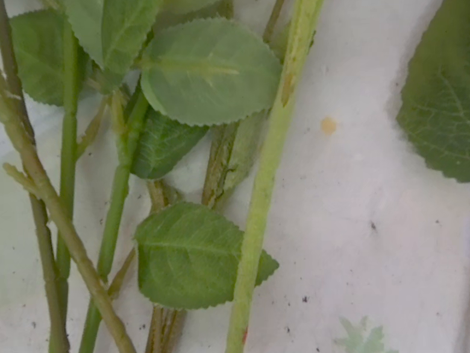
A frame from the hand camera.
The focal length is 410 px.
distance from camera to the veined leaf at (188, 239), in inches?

Around 5.2 inches.

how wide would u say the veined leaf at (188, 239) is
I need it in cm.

Around 3.4 centimetres.

